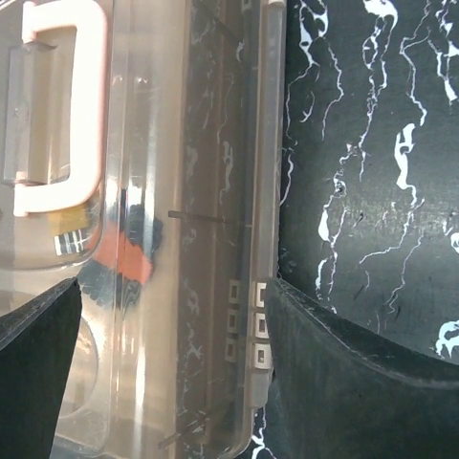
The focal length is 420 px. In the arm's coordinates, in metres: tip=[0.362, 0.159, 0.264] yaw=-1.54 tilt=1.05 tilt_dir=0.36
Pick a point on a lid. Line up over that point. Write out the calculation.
Lid: pixel (106, 141)
Spot straight below the gripper: (258, 276)
Gap right in the picture ≈ -0.051 m
Gap up in the picture ≈ 0.071 m
Picture right, in the arm's axes = (cos(yaw), sin(yaw)) = (cos(-1.54), sin(-1.54)) = (0.031, -1.000)
Picture up, in the arm's axes = (-sin(yaw), cos(yaw)) = (1.000, 0.031)
Move = gap right × picture right + gap up × picture up = -0.051 × (0.031, -1.000) + 0.071 × (1.000, 0.031) = (0.069, 0.053) m
Target = tip + move = (0.362, 0.159) + (0.069, 0.053) = (0.431, 0.212) m
Distance to move = √(0.069² + 0.053²) = 0.087 m
Already lined up (within 0.02 m)? 0.087 ≥ 0.02, so no
